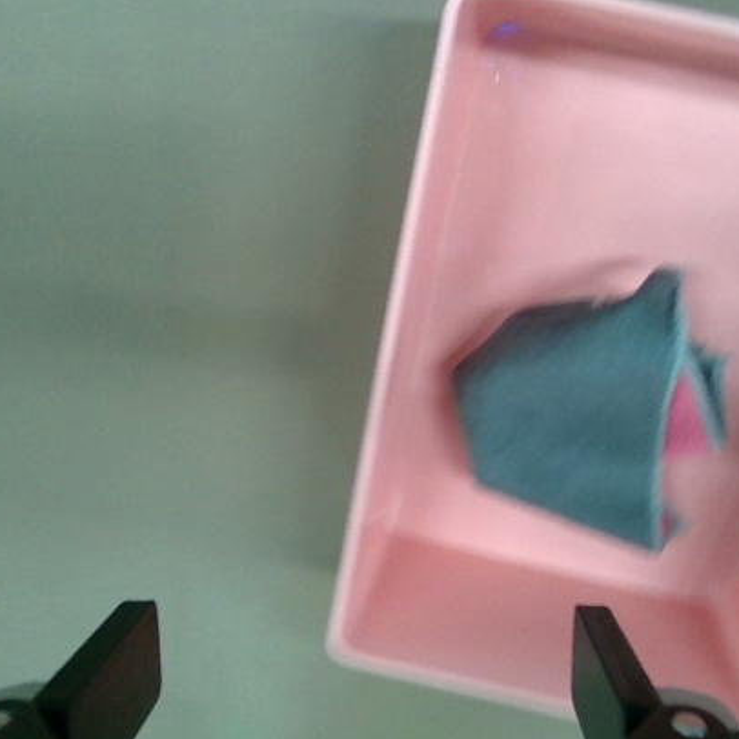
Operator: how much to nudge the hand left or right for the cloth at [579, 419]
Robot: 94 mm right
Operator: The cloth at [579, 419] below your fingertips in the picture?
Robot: no
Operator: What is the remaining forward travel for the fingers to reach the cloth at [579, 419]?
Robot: 198 mm
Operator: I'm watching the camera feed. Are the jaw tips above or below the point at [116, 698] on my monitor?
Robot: above
